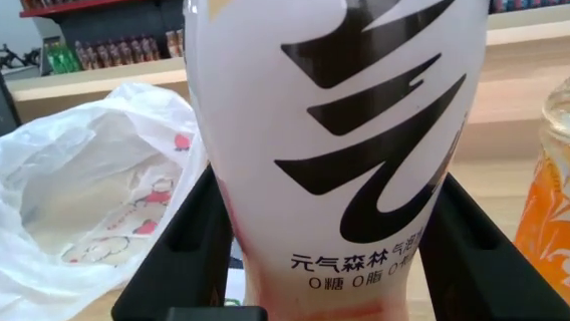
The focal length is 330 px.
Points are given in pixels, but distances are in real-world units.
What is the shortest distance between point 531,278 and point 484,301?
0.014 metres

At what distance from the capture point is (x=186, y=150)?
0.502 metres

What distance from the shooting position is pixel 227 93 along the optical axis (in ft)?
0.203

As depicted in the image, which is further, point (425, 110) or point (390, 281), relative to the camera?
point (390, 281)

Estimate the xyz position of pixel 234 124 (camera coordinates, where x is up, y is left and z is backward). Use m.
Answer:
(0.007, 0.010, -0.065)

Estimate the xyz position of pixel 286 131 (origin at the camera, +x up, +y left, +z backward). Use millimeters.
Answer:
(5, 0, -62)

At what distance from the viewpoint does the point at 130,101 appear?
468 millimetres

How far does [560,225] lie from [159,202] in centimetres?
50.8

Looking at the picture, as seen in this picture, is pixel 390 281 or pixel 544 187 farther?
pixel 544 187

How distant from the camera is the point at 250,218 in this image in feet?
0.258

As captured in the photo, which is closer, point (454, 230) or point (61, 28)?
point (454, 230)

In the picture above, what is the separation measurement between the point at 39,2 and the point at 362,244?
256.3 centimetres

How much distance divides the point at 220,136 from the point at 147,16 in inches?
95.16

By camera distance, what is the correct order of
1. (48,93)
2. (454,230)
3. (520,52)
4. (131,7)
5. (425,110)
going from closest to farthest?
(425,110), (454,230), (520,52), (48,93), (131,7)

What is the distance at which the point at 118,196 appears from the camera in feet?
1.864

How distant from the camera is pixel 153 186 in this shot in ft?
1.898

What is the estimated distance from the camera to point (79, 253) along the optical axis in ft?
1.460

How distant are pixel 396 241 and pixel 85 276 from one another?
412 mm

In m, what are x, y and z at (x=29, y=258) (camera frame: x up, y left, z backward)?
(-0.115, 0.299, -0.388)

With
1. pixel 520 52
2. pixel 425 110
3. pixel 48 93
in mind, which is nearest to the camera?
pixel 425 110

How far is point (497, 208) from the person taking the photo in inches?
15.06

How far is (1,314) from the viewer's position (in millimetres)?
343
